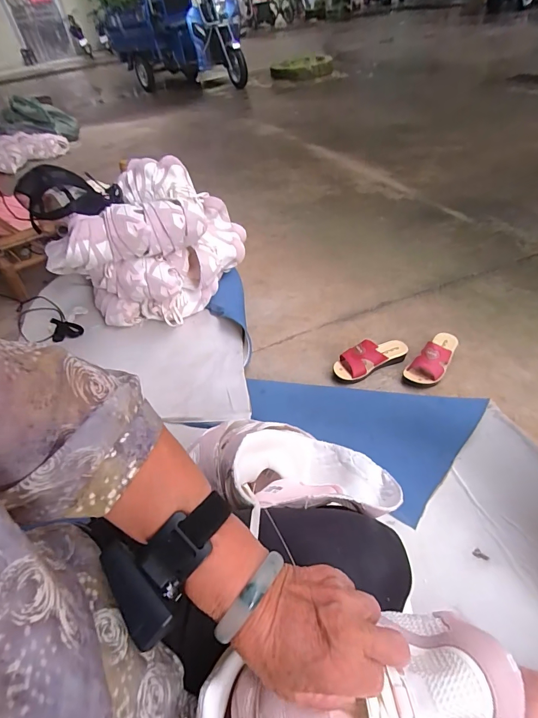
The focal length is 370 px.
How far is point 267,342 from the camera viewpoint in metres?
1.150

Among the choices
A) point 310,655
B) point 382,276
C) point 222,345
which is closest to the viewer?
point 310,655

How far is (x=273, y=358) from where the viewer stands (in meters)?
1.106

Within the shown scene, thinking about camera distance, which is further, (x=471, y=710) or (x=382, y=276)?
(x=382, y=276)

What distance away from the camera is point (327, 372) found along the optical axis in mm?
1043

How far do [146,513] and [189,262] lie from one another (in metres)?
1.053

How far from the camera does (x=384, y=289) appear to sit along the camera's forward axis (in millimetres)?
1300

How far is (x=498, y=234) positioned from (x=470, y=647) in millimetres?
1704

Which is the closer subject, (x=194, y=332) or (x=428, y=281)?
(x=194, y=332)

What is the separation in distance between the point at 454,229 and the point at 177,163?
117.2cm

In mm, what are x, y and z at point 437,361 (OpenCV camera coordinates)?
(434, 5, 959)

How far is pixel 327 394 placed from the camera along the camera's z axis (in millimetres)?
917

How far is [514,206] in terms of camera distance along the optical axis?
1804 millimetres

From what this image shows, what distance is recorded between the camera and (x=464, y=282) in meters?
1.326

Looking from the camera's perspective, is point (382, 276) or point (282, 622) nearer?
point (282, 622)

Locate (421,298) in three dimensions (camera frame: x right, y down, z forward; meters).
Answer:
(0.517, -0.208, 1.269)

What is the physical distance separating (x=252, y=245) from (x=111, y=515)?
4.836 ft

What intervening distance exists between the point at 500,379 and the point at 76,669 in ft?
3.572

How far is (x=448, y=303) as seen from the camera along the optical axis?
123.9 centimetres

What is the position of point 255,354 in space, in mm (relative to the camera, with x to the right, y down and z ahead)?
(-39, -13, 1099)

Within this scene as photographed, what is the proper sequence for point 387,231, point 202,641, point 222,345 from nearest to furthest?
point 202,641 < point 222,345 < point 387,231

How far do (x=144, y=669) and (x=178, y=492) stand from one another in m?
0.124

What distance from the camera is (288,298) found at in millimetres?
1296
